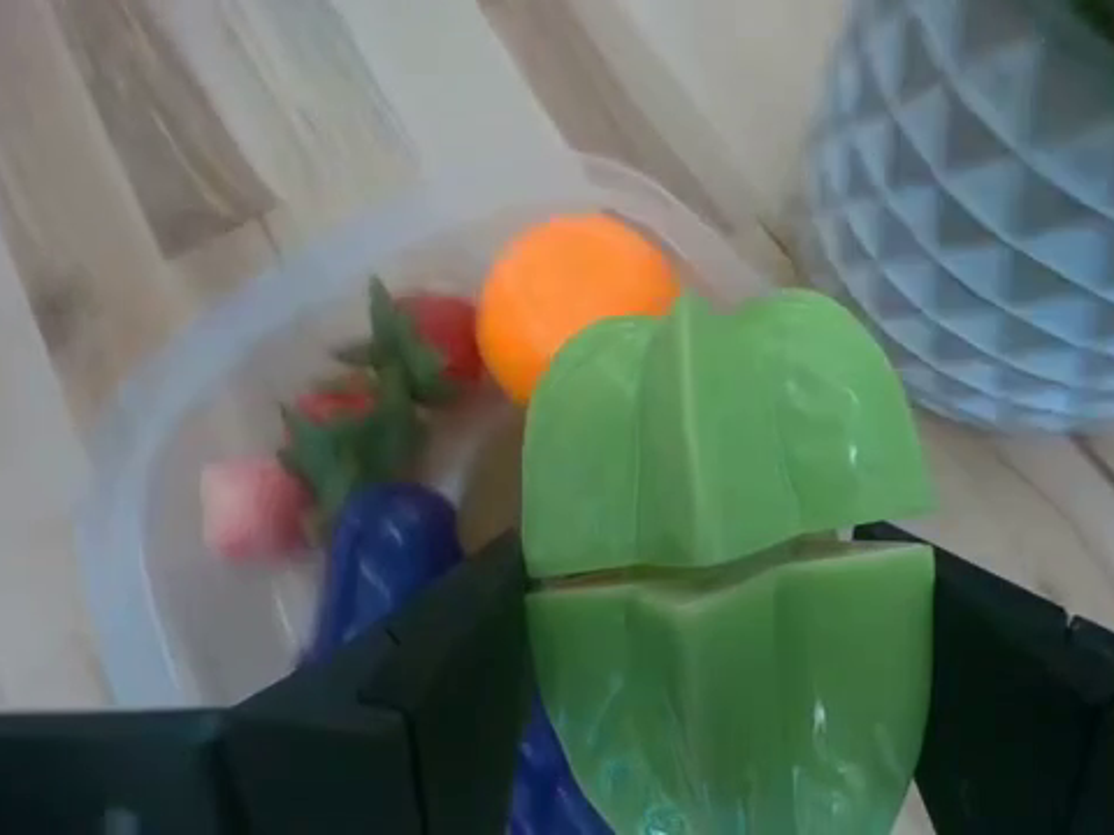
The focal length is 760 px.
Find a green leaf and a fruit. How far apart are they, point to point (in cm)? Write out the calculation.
Green leaf: pixel (725, 441), depth ≈ 8.4 cm
Fruit: pixel (581, 270), depth ≈ 17.7 cm
Offset across the image ≈ 4.4 cm
Depth offset = 17.7 − 8.4 = 9.3 cm
Total distance = √(offset across the image² + depth offset²) = √(4.4² + 9.3²) = 10.3 cm
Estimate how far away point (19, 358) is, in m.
0.23
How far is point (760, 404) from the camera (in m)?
0.09
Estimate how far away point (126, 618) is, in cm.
21.1
